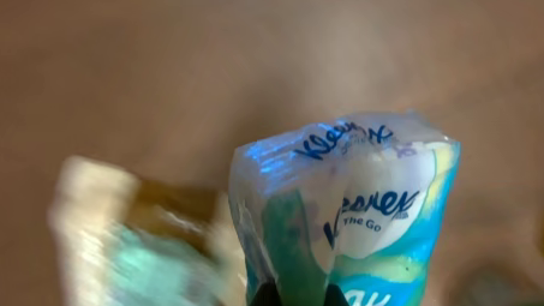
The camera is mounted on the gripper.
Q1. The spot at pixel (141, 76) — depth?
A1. 28.6 cm

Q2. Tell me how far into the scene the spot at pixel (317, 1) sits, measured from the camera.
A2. 27.3 cm

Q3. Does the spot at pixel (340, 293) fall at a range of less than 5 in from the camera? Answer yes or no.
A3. Yes

